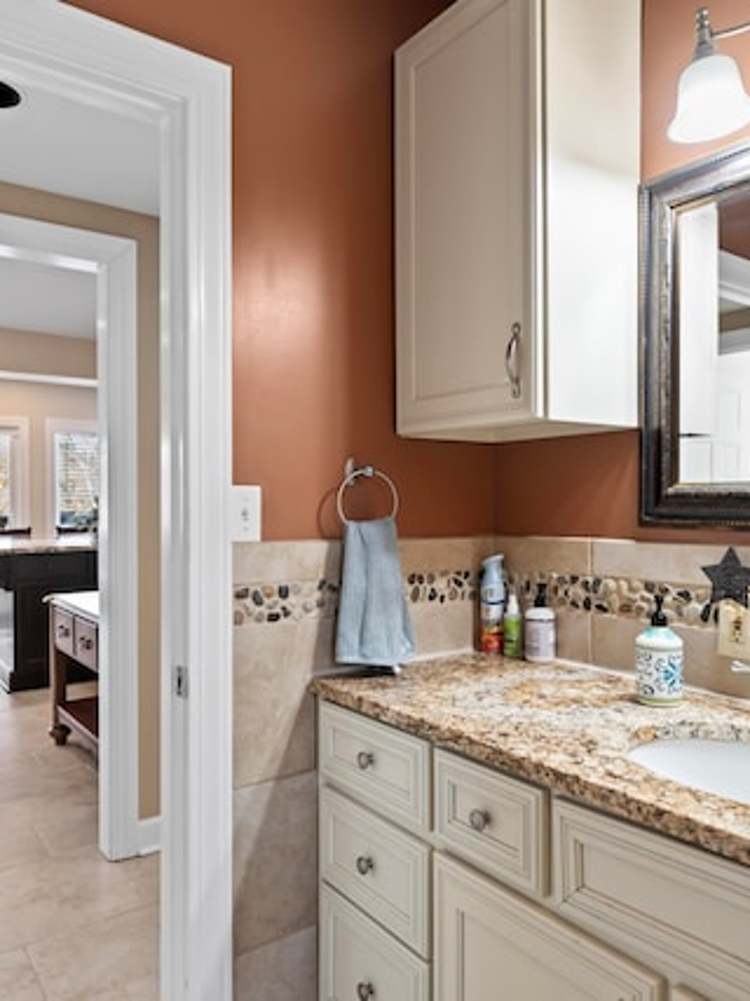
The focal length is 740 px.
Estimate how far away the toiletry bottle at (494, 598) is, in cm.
187.7
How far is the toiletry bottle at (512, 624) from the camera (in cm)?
185.3
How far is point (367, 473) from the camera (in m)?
1.755
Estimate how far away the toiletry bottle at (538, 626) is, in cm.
177.8
